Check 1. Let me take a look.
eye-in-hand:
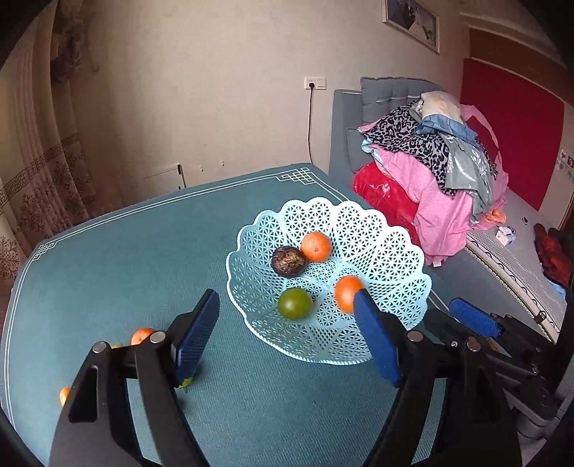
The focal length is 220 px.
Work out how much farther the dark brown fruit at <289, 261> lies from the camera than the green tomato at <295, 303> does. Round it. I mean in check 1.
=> 4 cm
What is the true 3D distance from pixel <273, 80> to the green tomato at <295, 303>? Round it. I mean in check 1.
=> 142 cm
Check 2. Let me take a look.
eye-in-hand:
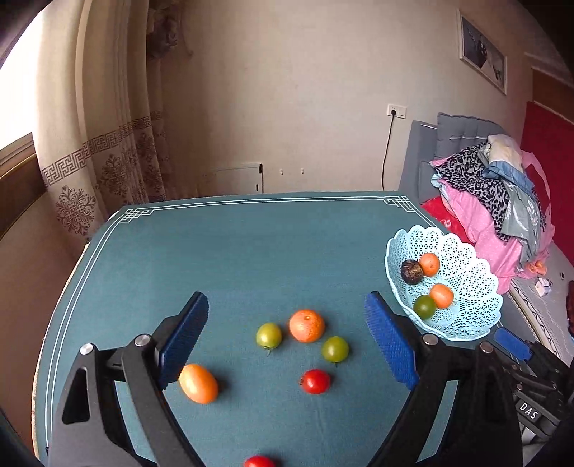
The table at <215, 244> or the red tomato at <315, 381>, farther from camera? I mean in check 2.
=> the table
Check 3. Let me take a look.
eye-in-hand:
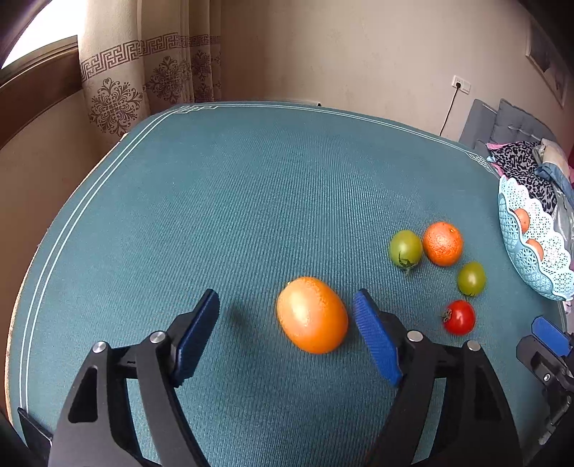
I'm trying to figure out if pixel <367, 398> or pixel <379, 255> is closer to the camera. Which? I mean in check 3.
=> pixel <367, 398>
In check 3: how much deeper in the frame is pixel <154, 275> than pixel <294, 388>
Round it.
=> 3 cm
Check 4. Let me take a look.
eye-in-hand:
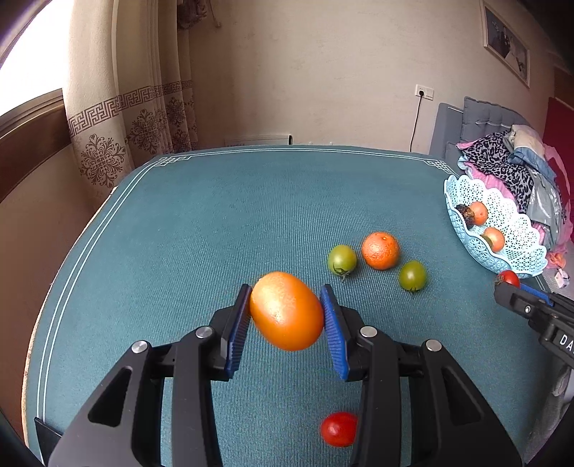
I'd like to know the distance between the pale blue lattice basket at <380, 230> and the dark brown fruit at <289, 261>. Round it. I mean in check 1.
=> 13 cm
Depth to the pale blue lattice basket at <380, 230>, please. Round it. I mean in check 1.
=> 28 cm
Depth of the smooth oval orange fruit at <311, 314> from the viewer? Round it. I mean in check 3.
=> 10 cm
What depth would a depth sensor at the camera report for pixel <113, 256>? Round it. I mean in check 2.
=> 31 cm
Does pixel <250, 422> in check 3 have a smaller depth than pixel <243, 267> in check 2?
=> yes
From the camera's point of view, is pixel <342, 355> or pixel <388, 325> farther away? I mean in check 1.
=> pixel <342, 355>
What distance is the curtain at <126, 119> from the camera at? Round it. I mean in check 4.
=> 46 cm
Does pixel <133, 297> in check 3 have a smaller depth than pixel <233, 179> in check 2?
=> yes
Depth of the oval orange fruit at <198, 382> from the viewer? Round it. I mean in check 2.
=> 16 cm
